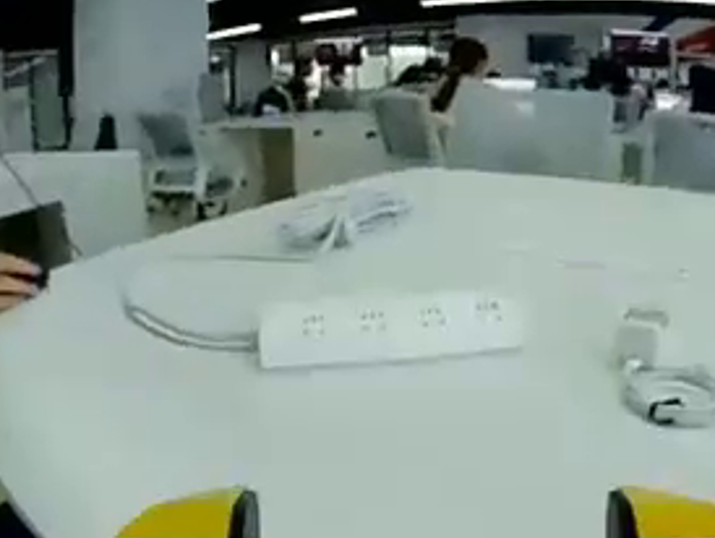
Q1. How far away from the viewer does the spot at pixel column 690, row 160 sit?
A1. 1.769m

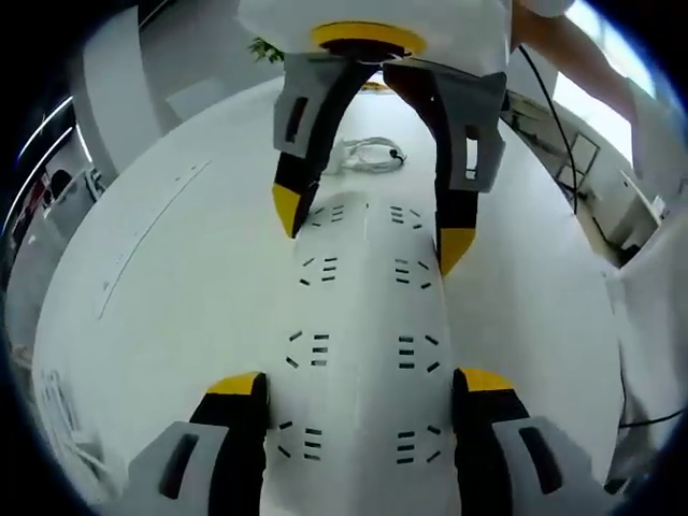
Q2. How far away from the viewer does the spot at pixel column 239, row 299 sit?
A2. 0.150m

